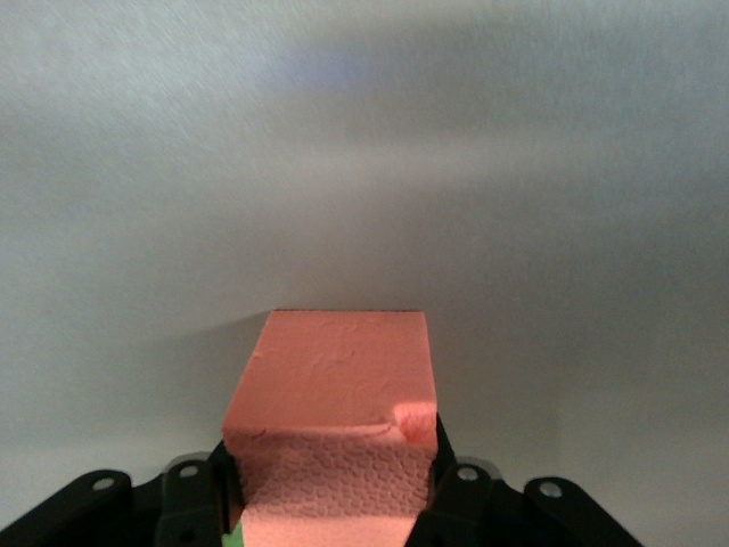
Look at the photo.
Give the depth of the orange block near (343,365) relative to the camera. Give it in mm. A rough figure will do.
143 mm

Kindly provide the distance between the spot at (347,206) and the orange block near (343,365). Give it in mm. A rough figure will do.
54 mm

Which has the larger distance to the camera, the spot at (488,30) or the spot at (499,298)?
The spot at (499,298)

How far does the spot at (244,209) sit from the spot at (385,155)? Give it in mm. A rough figure will do.
53 mm

How much distance separates the camera from the spot at (90,261)? Give it in mm. A rough figure will do.
164 mm

Compute the norm of the vector from the spot at (499,298) to the spot at (488,30). Give it in mm. A rough figure will do.
92 mm

More than 300 mm between the camera and the spot at (244,209)?
No

Calculate the distance from the spot at (90,261) to the spot at (230,233). Give it in mm. A rough figure will do.
55 mm

